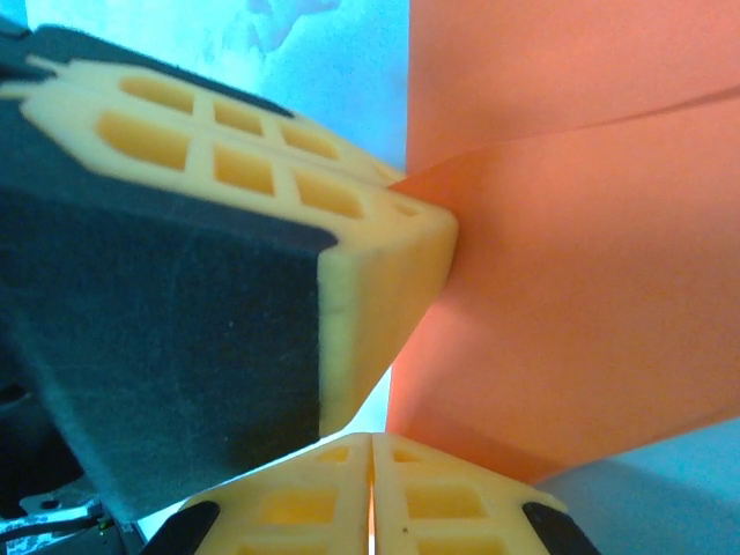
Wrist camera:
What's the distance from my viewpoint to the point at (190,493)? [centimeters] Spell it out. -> six centimetres
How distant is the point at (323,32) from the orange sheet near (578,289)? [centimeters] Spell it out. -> nine centimetres
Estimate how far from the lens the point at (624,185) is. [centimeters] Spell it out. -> six centimetres
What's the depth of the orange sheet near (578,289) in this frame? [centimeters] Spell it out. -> seven centimetres
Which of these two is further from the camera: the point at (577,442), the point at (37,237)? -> the point at (577,442)
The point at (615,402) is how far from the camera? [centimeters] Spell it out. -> seven centimetres
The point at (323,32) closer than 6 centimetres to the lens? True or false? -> false
